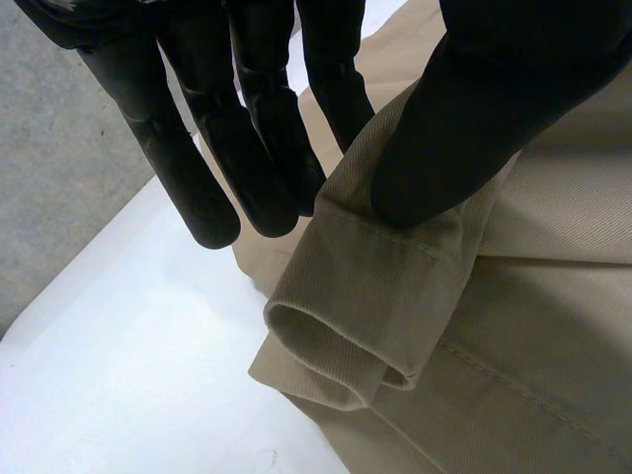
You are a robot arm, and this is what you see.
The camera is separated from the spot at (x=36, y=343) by 50 cm.
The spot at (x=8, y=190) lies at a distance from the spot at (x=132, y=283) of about 31 cm.
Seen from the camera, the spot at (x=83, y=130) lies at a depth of 59 cm.
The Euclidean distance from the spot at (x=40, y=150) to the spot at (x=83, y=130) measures 7 cm.
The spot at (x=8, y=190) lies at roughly 57 cm from the camera.
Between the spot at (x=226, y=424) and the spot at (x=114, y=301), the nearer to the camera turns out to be the spot at (x=226, y=424).
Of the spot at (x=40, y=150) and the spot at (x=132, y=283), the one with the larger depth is the spot at (x=40, y=150).
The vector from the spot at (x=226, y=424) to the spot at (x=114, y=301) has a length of 27 cm.
